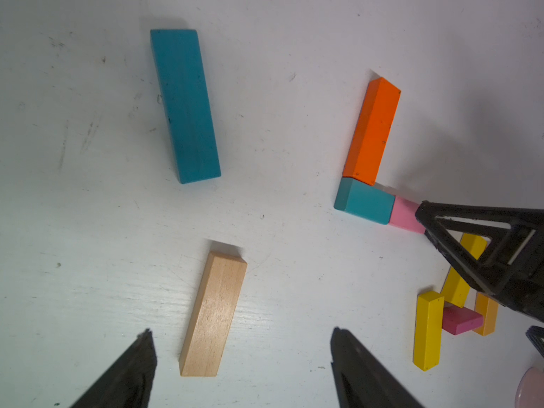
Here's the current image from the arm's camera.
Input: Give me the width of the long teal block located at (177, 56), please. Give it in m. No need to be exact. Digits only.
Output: 0.03
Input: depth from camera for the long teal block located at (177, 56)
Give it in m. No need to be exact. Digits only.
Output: 0.15
